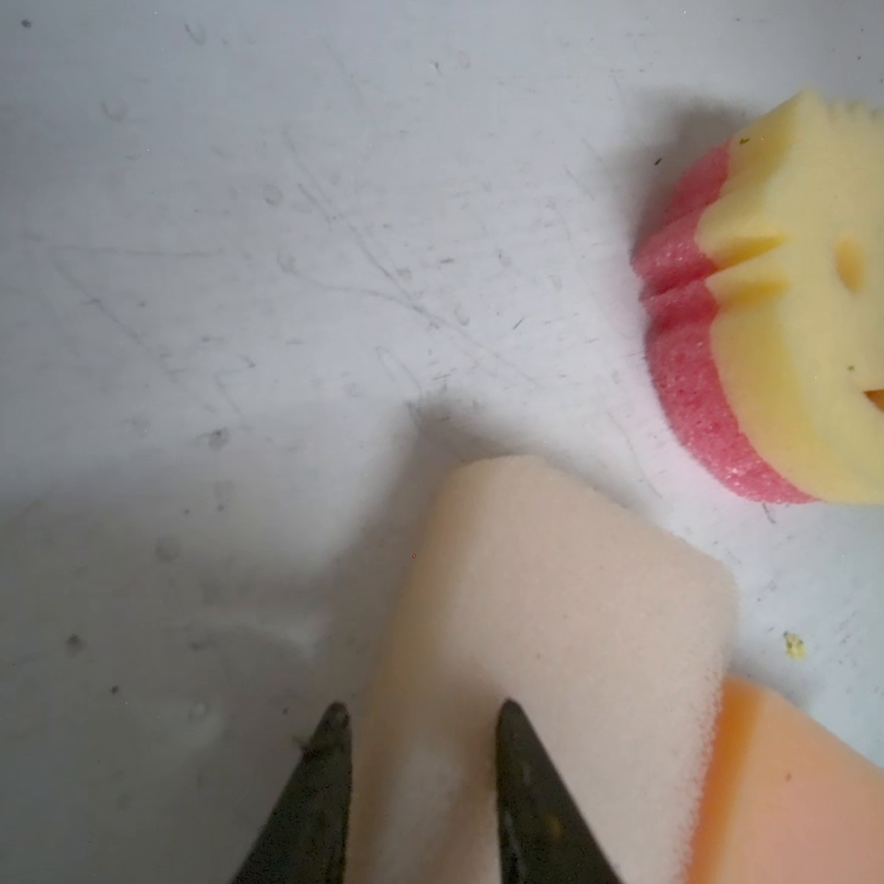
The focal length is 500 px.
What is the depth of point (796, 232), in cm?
12.0
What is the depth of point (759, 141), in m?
0.13
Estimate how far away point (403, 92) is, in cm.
12.0
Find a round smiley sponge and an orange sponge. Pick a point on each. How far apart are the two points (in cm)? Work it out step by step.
Round smiley sponge: pixel (819, 338), depth ~ 12.0 cm
Orange sponge: pixel (808, 823), depth ~ 11.7 cm
Difference across the image ~ 10.6 cm
Depth difference = 12.0 - 11.7 = 0.3 cm
Straight-line distance = sqrt(difference across the image**2 + depth difference**2) = sqrt(10.6**2 + 0.3**2) = 10.6 cm
